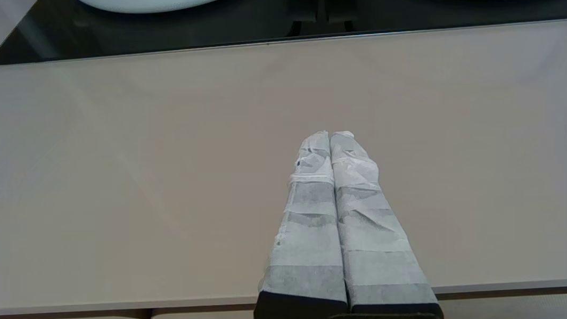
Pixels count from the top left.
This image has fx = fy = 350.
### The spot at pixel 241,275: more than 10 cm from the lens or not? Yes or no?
yes

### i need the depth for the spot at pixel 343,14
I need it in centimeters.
around 40.4 cm

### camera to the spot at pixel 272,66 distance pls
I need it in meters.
around 0.362 m

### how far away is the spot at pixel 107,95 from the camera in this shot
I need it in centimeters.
around 36.2 cm

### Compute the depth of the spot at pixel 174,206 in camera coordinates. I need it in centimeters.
around 27.4 cm

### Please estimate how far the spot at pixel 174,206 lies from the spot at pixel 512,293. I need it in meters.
around 0.242 m

